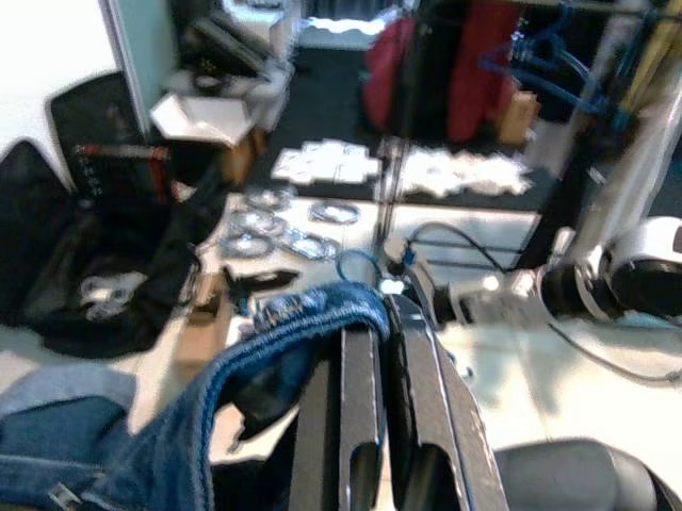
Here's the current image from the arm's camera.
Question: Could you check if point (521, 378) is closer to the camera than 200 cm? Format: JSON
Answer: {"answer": true}

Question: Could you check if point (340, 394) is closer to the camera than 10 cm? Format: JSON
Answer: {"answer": true}

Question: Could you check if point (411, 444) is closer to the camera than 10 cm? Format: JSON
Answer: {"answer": true}

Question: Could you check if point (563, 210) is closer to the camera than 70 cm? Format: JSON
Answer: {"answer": false}

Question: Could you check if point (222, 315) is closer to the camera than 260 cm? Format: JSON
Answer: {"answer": true}

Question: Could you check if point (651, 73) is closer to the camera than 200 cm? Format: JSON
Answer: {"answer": true}

